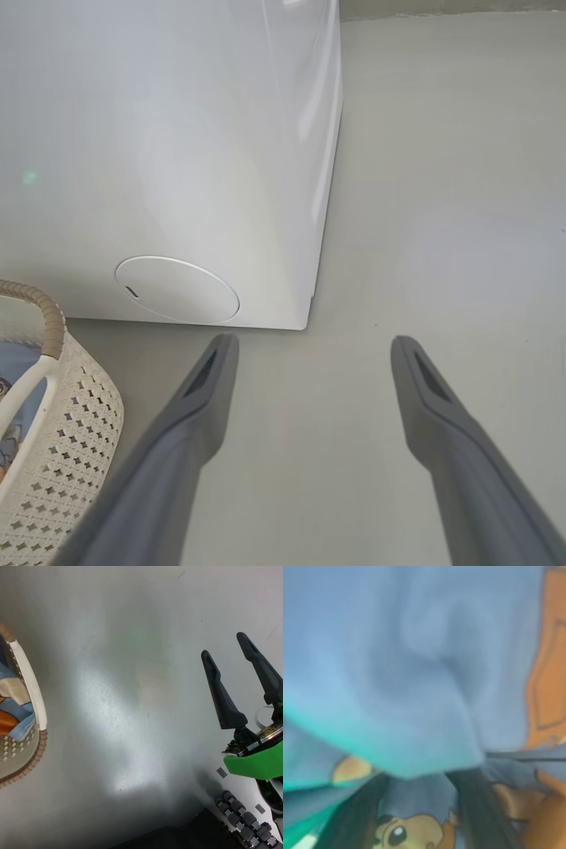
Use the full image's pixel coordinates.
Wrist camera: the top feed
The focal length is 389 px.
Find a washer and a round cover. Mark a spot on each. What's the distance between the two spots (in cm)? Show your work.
Washer: at (113, 156), depth: about 20.8 cm
Round cover: at (176, 289), depth: about 31.9 cm
Gap across the image: about 7.4 cm
Depth gap = 31.9 - 20.8 = 11.1 cm
Total distance = sqrt(gap across the image^2 + depth gap^2) = sqrt(7.4^2 + 11.1^2) = 13.3 cm
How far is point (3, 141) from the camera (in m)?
0.21
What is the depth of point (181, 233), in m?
0.25
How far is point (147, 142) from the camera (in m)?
0.20
